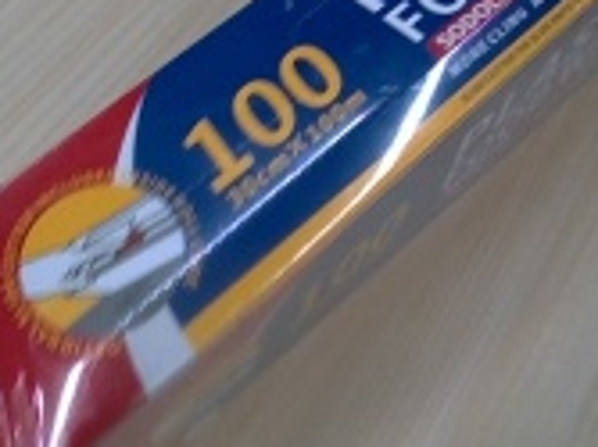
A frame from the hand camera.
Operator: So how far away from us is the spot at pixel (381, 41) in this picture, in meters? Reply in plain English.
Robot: 0.167 m from the camera.
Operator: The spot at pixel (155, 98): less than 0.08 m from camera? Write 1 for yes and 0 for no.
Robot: 0
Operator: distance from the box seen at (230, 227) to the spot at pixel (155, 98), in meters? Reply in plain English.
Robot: Straight line: 0.034 m.
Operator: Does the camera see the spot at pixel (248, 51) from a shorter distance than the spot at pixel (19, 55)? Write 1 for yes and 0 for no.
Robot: 1
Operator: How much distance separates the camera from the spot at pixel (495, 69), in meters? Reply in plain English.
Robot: Approximately 0.169 m.
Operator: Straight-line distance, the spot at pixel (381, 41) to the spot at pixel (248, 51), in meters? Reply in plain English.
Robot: Approximately 0.028 m.
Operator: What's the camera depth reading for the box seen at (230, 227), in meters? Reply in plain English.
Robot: Depth: 0.150 m.
